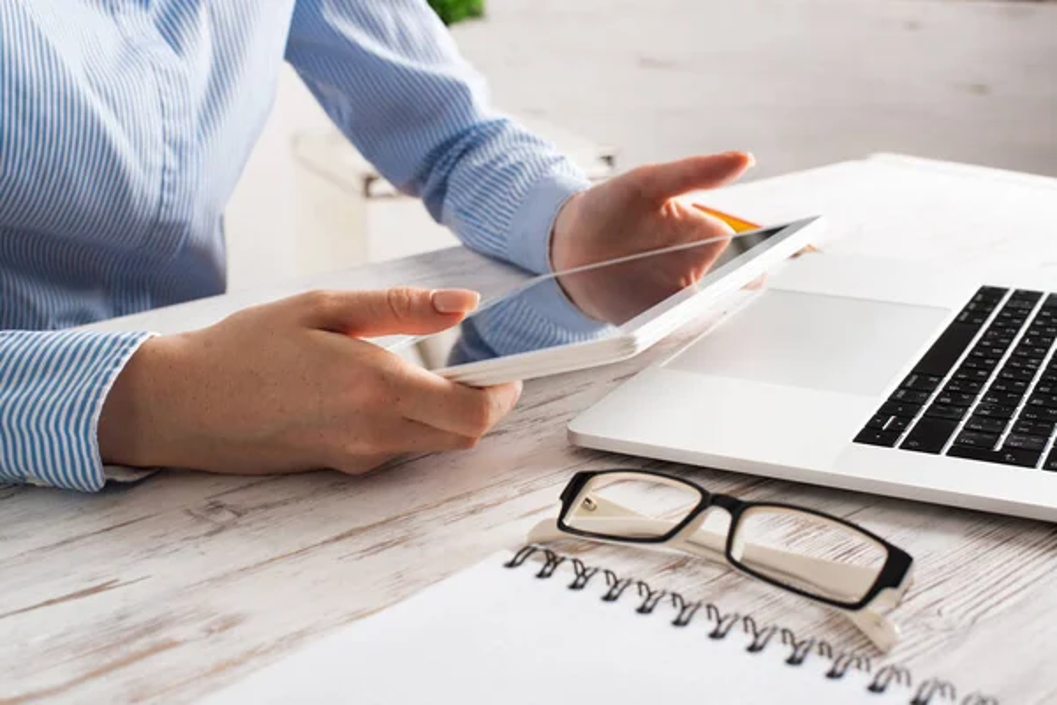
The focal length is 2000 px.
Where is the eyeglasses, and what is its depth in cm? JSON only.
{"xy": [744, 541], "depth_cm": 74.2}
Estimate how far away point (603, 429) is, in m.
0.851
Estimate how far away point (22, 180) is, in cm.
104.2
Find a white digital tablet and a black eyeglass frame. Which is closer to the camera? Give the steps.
White digital tablet: pixel (601, 309), depth ≈ 90.7 cm
Black eyeglass frame: pixel (739, 508), depth ≈ 73.1 cm
Compare the depths: 73.1 < 90.7
Closer: black eyeglass frame
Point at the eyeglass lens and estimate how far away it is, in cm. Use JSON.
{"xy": [807, 552], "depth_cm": 76.2}
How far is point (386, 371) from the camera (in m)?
0.815
